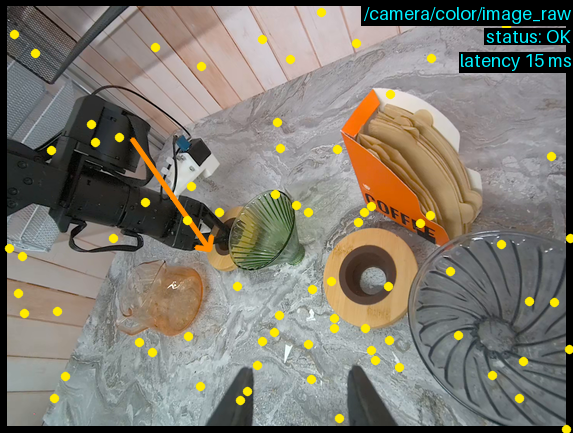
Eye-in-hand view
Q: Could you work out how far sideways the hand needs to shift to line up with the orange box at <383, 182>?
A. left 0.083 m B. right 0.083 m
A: B
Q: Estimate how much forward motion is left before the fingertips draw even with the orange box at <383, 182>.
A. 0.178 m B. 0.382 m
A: A
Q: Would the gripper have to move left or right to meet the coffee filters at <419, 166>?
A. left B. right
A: B
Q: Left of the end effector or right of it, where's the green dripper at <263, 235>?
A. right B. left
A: B
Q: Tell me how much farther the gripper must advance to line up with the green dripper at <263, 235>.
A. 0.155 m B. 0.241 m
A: B
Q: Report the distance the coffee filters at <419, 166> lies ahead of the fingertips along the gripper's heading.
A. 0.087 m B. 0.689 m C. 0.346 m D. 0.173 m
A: D
